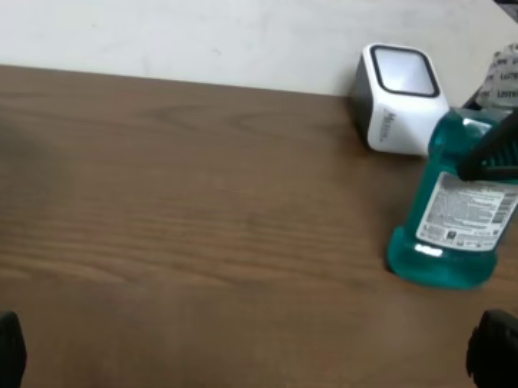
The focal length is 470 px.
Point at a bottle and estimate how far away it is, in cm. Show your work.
Pixel: (442, 255)
Edge pixels: (421, 181), (510, 217)
Size in pixels = sqrt((510 - 421)^2 + (217 - 181)^2) = 96 px
Actual size ≈ 6.5 cm
Depth = focal length * actual size / size in pixels = 470 * 6.5 / 96 = 31.8 cm
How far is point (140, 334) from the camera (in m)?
0.29
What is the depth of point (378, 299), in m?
0.34
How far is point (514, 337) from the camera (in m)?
0.08
